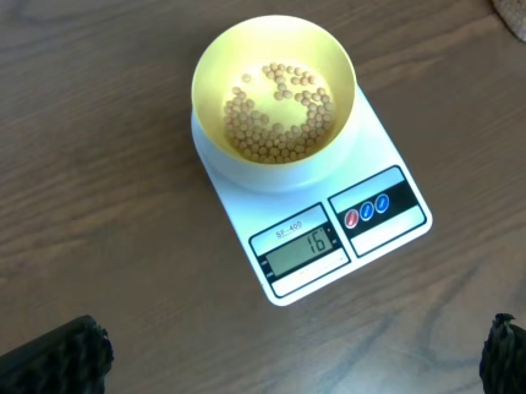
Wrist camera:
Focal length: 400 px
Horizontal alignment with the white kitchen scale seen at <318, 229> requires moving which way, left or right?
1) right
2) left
1) right

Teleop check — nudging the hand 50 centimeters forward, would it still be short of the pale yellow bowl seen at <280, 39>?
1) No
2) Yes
1) No

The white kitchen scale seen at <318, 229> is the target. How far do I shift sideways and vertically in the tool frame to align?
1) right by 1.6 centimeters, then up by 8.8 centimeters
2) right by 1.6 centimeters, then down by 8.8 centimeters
2) right by 1.6 centimeters, then down by 8.8 centimeters

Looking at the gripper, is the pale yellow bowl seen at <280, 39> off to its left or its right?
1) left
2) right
1) left

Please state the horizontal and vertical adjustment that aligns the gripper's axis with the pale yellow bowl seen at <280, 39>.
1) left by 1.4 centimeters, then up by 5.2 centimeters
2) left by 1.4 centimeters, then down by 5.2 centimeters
1) left by 1.4 centimeters, then up by 5.2 centimeters

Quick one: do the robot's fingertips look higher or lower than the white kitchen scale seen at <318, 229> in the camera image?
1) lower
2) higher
1) lower

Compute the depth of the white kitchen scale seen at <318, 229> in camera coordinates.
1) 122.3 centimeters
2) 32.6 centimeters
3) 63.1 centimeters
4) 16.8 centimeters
2) 32.6 centimeters

